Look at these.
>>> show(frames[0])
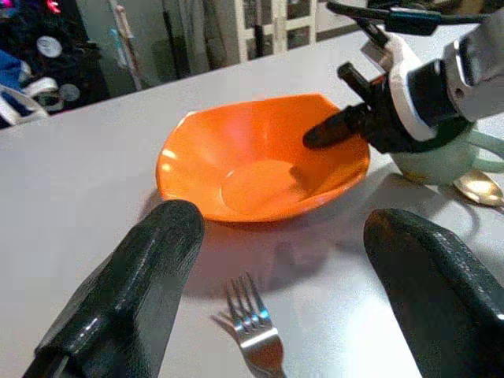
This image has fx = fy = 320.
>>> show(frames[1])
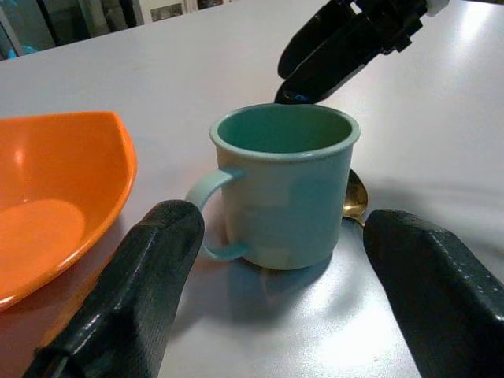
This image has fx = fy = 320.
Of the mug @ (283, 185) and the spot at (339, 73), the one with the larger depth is the spot at (339, 73).
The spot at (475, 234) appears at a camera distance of 222 mm.
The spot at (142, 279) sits 62 mm from the camera.
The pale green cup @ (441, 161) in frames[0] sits 278 mm from the camera.
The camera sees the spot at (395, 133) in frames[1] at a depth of 320 mm.
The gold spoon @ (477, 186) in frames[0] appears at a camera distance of 307 mm.
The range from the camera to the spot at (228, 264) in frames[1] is 204 mm.
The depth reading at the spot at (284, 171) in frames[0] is 346 mm.
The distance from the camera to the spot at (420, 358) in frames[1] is 73 mm.
